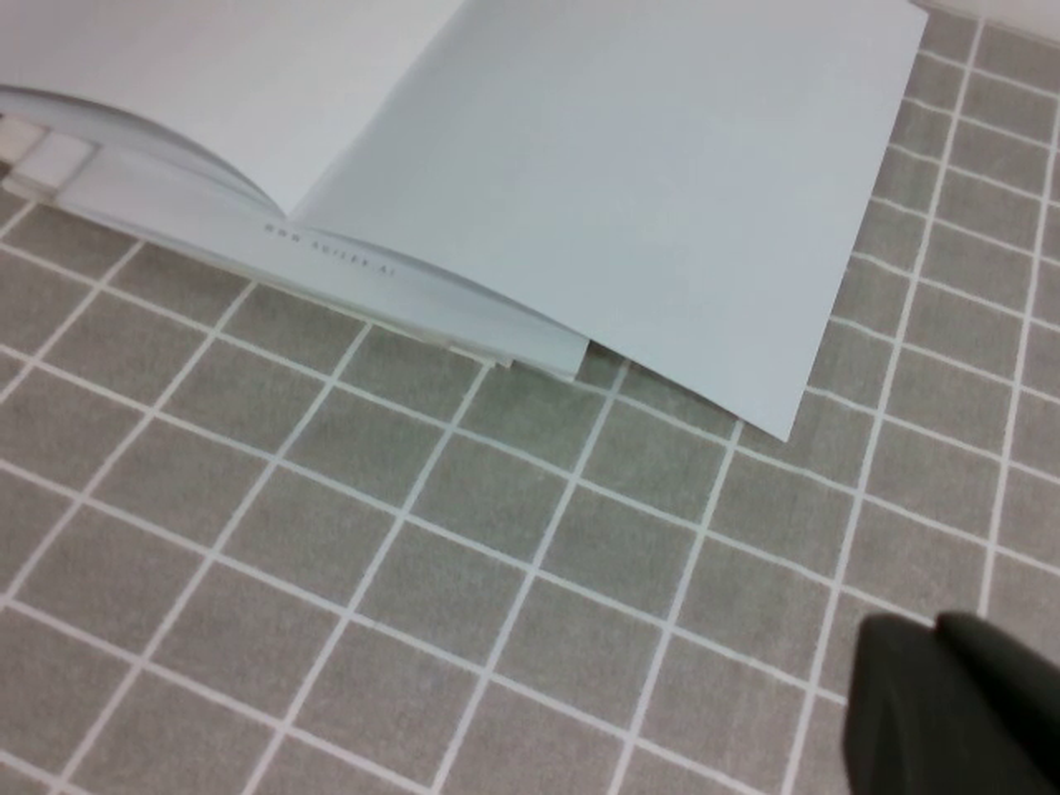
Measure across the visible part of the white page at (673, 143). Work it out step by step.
True span: about 20.3 cm
Edges: (440, 38), (857, 227)
Span in pixels = sqrt((857 - 440)^2 + (227 - 38)^2) = 458 px
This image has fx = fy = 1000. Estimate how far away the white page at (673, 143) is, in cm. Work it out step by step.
Depth = focal length * true span / span in pixels = 1000 * 20.3 / 458 = 44.3 cm
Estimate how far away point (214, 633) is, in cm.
31.4
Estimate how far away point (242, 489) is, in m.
0.340
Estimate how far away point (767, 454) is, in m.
0.372
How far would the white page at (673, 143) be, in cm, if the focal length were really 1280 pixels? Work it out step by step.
Depth = focal length * true span / span in pixels = 1280 * 20.3 / 458 = 56.7 cm
